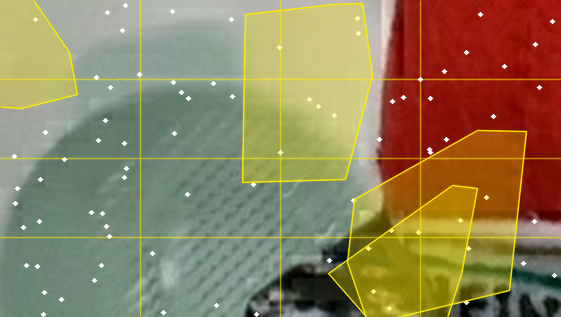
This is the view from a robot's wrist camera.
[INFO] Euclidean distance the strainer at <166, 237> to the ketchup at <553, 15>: 317 mm
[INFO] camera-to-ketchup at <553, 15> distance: 135 mm
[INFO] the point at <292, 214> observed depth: 422 mm
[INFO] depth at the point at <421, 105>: 139 mm
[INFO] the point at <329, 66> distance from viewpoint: 421 mm
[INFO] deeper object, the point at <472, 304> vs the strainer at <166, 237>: the strainer at <166, 237>
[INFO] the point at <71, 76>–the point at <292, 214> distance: 127 mm
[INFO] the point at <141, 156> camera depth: 432 mm
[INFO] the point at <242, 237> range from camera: 425 mm
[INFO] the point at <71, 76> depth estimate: 434 mm
